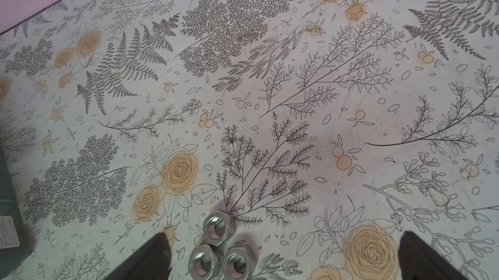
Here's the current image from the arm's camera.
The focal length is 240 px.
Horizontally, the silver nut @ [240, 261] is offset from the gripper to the left.
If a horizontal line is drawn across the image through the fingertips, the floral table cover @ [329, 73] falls above it.
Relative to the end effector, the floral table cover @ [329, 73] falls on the right.
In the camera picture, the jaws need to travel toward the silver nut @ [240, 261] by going down.
